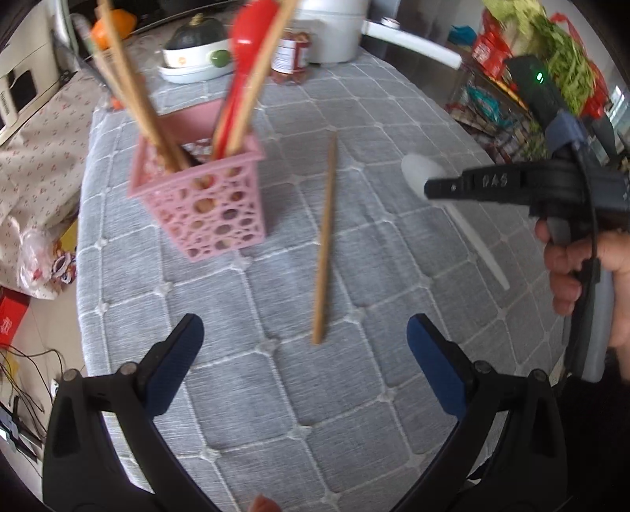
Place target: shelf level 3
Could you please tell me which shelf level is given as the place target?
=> Level 3
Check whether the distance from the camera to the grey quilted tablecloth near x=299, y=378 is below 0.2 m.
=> Yes.
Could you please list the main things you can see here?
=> Basket, utensils, jar, pot, tablecloth, greens, hand-held gripper
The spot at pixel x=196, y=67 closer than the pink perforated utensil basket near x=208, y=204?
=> No.
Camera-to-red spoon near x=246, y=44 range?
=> 0.096 m.
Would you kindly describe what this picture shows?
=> A hand-held gripper is held over a cloth-covered table with household items on it, while a second device is held in a hand on the right.
